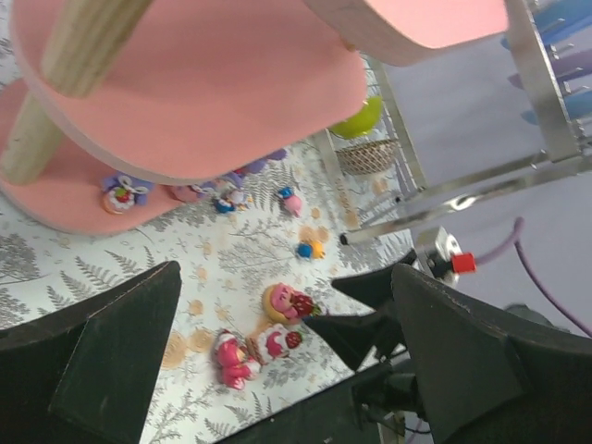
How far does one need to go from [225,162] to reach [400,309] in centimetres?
18.2

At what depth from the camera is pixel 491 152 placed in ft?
2.591

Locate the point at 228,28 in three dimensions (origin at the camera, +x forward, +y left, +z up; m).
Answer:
(0.314, 0.053, 0.172)

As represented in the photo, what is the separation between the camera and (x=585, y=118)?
44.4cm

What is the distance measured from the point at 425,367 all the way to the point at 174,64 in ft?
0.838

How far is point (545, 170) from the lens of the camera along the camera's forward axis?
49.2 centimetres

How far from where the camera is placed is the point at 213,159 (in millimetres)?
268

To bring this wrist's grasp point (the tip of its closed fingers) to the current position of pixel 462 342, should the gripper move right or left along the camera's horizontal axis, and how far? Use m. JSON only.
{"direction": "right", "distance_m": 0.044}

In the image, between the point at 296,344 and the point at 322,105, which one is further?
the point at 296,344

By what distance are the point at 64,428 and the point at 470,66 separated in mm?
953

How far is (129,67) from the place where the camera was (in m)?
0.237

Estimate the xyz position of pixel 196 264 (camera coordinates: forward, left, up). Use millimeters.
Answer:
(456, 116, -49)

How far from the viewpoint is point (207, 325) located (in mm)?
445

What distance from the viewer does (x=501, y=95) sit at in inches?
30.31

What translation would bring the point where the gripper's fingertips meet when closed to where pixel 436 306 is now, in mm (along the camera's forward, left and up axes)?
(-45, -44, -5)

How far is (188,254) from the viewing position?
0.452m

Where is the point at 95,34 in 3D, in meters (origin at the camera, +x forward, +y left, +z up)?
(0.169, 0.091, 0.090)

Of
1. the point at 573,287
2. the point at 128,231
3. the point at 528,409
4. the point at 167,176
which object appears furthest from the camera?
the point at 573,287

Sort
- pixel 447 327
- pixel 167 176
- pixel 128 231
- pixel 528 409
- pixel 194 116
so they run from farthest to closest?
pixel 128 231
pixel 194 116
pixel 167 176
pixel 447 327
pixel 528 409

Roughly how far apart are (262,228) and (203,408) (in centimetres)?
25.2

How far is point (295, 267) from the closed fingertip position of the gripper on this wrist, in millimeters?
430

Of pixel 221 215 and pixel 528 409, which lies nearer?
pixel 528 409

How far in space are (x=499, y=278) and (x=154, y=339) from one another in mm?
833

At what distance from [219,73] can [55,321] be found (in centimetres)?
25.5

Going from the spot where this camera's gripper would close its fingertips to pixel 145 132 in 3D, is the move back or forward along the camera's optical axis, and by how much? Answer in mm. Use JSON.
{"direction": "forward", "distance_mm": 85}

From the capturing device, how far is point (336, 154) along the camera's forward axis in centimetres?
66.2

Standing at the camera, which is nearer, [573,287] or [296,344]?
[296,344]
